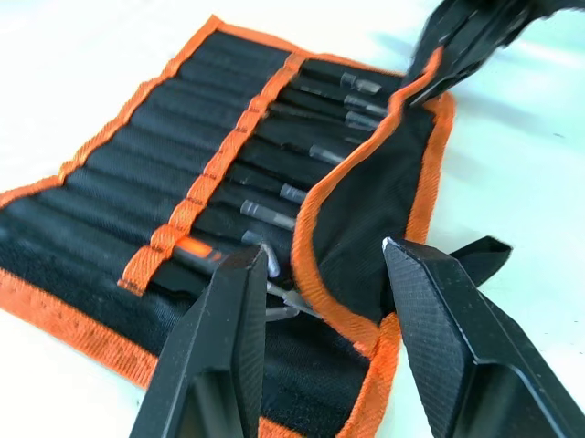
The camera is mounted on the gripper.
(1) Can you tell me whether the point at <85, 285> or the point at <177, 125> is closer to the camera? Tell me briefly.
Solution: The point at <85, 285> is closer.
(2) What is the true 3D distance from the point at <300, 254> to the point at <377, 411>? Answer in mm. Roughly is fine. Tell me briefly.
Solution: About 59 mm apart.
(3) In this picture, how far from the camera is the point at <300, 254>? Answer in mm. Roughly is fine. Tell me briefly.
Solution: About 135 mm.
(4) The point at <85, 285> is how far from the point at <428, 219>? Answer in mm. Roughly is fine. Tell me briefly.
Solution: Approximately 148 mm.
(5) Does the point at <161, 296> appear closer to the camera than the point at <428, 219> in this picture? True or false?
Solution: True
(6) So how far away from us is the point at <377, 411> in this picture? Answer in mm. Roughly is fine. Tell me briefly.
Solution: Close to 117 mm.
